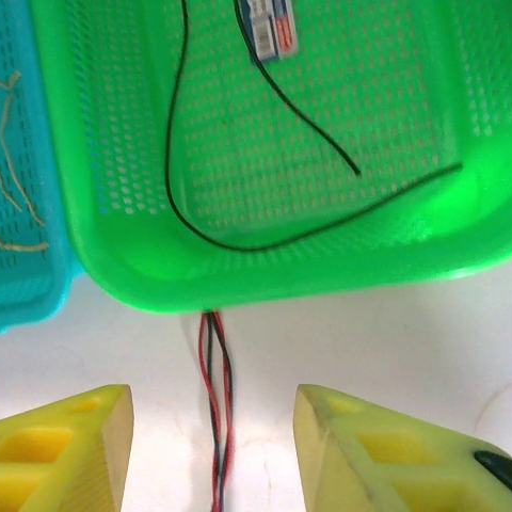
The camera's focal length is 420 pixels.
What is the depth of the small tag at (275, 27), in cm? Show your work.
Actual size ≈ 3.4 cm
Edge pixels: (247, 32), (294, 24)
Size in pixels = √((294 - 247)² + (32 - 24)²) = 48 px
Depth = focal length × actual size / size in pixels = 420 × 3.4 / 48 = 29.8 cm
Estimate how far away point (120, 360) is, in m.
0.364
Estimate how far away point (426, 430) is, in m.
0.070
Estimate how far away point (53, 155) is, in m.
0.253
